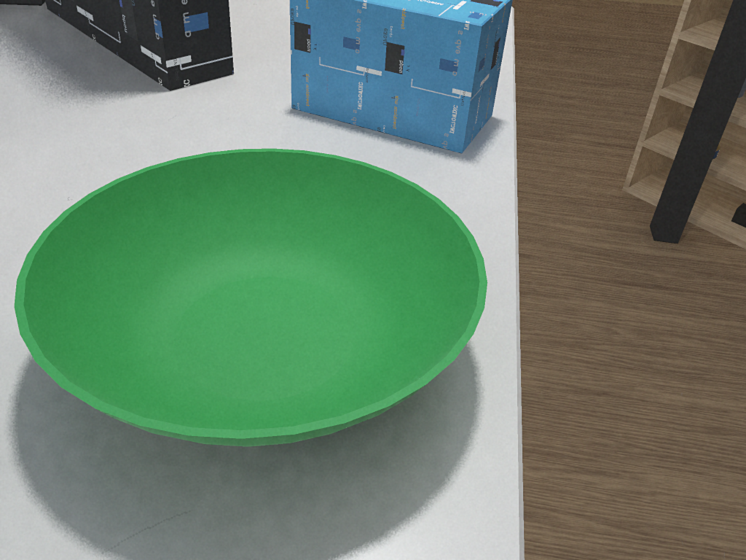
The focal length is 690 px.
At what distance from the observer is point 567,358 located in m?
1.518

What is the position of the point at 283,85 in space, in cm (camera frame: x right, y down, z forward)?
(-6.5, -14.0, 49.6)

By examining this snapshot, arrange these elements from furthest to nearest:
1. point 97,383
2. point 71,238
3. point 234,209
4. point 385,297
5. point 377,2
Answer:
point 377,2 → point 234,209 → point 385,297 → point 71,238 → point 97,383

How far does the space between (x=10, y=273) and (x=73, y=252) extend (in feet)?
0.200

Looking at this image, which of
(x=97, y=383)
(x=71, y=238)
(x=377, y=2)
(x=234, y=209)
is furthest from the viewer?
(x=377, y=2)

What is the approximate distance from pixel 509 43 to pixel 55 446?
492 millimetres

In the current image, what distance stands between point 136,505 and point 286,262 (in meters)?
0.134

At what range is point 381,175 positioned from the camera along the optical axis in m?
0.320

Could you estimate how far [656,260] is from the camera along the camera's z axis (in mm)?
1827

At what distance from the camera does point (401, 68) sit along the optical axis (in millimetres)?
415

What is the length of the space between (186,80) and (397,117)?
157 mm

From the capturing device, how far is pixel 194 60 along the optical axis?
0.478 m

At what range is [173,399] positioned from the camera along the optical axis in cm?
25.5

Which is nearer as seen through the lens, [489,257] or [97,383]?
[97,383]

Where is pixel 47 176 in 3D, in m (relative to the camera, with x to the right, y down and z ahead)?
(-0.181, -0.057, 0.382)

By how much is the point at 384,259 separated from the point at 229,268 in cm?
7.2

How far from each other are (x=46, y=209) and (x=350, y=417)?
0.236 m

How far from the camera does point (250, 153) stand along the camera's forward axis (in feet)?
1.075

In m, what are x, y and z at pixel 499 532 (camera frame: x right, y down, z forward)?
(0.042, 0.083, 0.227)

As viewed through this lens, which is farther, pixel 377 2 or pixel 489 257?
pixel 377 2

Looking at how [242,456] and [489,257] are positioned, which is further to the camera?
[489,257]

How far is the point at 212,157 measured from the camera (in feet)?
1.061

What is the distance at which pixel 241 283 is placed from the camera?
313mm
